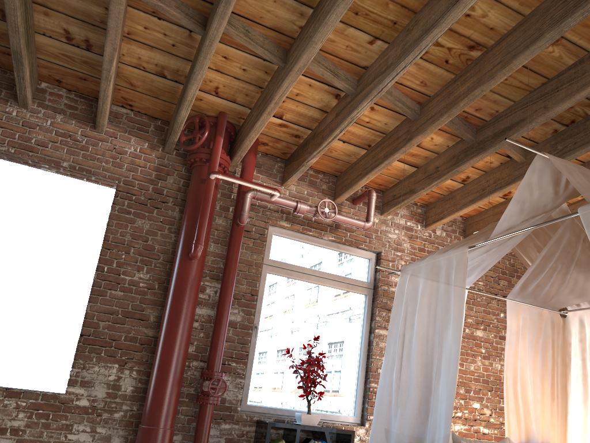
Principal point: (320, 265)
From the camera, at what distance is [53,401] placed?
153 inches

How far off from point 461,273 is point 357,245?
2198 mm

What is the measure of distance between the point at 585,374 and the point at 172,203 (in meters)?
3.93

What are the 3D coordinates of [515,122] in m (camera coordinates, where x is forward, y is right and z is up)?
(3.93, 1.50, 1.10)

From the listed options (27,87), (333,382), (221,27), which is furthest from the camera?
(333,382)

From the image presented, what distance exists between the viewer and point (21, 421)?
12.4ft

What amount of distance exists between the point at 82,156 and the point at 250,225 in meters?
1.57

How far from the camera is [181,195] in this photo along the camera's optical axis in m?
4.64

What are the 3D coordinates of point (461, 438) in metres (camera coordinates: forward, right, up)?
(3.89, 1.08, -1.32)

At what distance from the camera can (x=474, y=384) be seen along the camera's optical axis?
5663mm

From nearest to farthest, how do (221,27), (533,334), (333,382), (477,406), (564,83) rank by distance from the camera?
(221,27)
(564,83)
(533,334)
(333,382)
(477,406)

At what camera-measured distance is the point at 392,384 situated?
3.58 meters

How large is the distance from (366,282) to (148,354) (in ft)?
7.58

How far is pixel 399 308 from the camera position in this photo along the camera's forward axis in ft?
12.3

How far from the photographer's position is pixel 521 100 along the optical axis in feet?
12.8

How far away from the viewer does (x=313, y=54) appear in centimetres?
330

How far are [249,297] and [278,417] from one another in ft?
3.69

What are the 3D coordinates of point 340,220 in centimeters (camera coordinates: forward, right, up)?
(487, 19, 44)

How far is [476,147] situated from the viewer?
4.30 m

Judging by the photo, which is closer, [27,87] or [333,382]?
[27,87]

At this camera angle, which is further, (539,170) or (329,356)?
(329,356)

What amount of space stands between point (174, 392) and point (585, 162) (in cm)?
414

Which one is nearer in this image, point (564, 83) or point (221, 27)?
point (221, 27)
